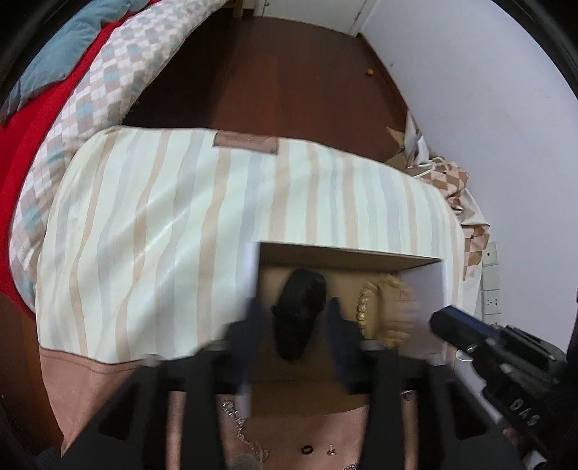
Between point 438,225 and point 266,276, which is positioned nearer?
point 266,276

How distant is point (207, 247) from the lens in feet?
0.612

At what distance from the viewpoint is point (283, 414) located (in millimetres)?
115

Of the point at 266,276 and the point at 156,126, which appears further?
the point at 156,126

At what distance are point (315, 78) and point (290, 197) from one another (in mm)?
1116

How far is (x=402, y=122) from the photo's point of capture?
39.53 inches

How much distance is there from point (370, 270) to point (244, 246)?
13.5 centimetres

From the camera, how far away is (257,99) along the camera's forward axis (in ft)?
2.643

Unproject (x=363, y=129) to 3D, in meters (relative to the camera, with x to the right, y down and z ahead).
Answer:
(0.350, -0.551, 0.913)

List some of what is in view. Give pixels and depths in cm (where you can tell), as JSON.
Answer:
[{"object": "gold earring", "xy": [330, 450]}, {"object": "small black ring", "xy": [306, 449]}, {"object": "black bead bracelet", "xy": [301, 315]}, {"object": "open cardboard box", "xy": [346, 255], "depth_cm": 16.5}, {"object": "silver chain", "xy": [238, 423]}, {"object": "gold bead bracelet", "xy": [379, 311]}]

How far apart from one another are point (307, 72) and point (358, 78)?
0.355 metres

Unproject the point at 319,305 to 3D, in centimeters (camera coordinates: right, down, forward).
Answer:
(2.4, 5.0, 18.0)

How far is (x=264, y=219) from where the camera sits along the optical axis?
0.692 feet

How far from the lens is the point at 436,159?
689mm

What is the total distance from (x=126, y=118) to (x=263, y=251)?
377 mm

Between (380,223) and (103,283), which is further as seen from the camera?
(380,223)

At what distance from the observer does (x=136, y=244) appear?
173 mm

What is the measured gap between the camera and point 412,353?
0.613 ft
